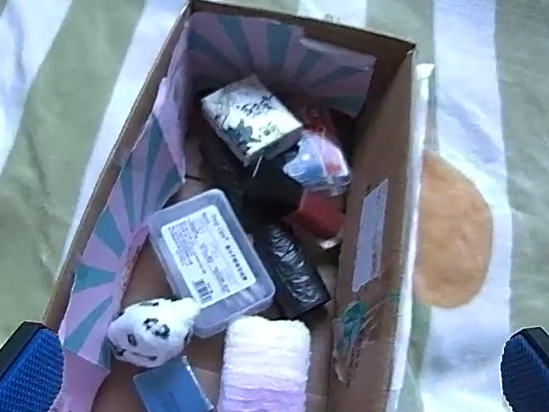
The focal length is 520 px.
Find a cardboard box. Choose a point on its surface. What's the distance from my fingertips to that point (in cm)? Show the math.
Where the fingertips would meet: at (274, 322), depth ≈ 13.1 cm
Cardboard box: at (372, 256), depth ≈ 32.6 cm
Ahead = object depth − fingertip depth = 32.6 − 13.1 = 19.5 cm
Right of the fingertips ≈ 6.2 cm
Down from the fingertips ≈ 1.0 cm
Total distance = √(ahead² + right² + down²) = √(19.5² + 6.2² + 1.0²) = 20.5 cm
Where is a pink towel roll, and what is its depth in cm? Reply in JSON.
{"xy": [266, 380], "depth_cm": 29.8}
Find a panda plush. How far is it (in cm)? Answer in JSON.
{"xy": [153, 333], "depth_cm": 29.1}
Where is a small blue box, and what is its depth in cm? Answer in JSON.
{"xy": [172, 397], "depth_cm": 29.5}
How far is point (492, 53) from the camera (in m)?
0.49
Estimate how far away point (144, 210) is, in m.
0.36
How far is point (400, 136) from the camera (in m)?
0.34
